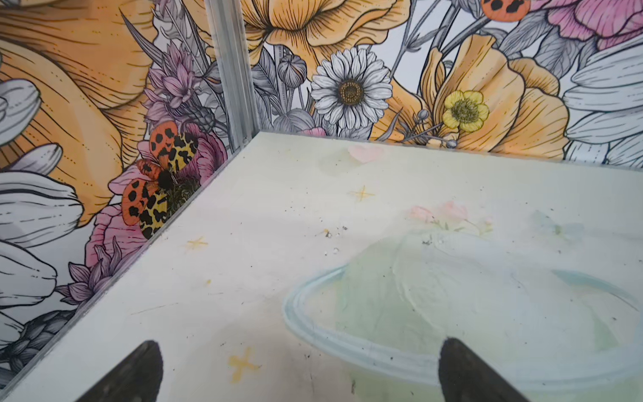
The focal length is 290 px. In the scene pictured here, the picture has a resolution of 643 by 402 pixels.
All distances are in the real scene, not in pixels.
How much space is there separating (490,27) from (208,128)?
411 mm

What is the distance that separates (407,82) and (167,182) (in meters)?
0.369

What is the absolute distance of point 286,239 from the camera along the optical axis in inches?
11.79

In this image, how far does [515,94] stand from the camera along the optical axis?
39.9cm

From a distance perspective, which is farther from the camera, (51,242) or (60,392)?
(51,242)

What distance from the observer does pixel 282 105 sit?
0.507 metres

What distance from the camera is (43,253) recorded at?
24.9 centimetres

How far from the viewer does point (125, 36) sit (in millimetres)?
292

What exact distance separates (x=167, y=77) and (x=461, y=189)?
39.0 centimetres

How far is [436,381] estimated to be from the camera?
19.9 centimetres

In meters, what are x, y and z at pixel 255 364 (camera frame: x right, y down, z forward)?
(-0.048, 0.110, 0.207)

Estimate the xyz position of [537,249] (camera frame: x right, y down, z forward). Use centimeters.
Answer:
(20.0, 4.2, 28.3)

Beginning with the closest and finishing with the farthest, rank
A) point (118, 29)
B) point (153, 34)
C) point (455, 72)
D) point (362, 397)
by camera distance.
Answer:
point (362, 397) < point (118, 29) < point (153, 34) < point (455, 72)

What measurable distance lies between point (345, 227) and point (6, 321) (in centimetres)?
31.4

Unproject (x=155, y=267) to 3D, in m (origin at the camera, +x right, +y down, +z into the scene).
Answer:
(-0.165, 0.061, 0.274)

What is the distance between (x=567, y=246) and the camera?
0.286 m

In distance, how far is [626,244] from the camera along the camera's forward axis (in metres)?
0.285

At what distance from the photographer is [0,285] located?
0.222m

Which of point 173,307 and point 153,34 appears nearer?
point 173,307

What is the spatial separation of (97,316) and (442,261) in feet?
1.011

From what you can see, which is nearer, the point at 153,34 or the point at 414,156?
the point at 153,34

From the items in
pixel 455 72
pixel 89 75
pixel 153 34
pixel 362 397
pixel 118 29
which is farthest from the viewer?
pixel 455 72

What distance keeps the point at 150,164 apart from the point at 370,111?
1.088ft
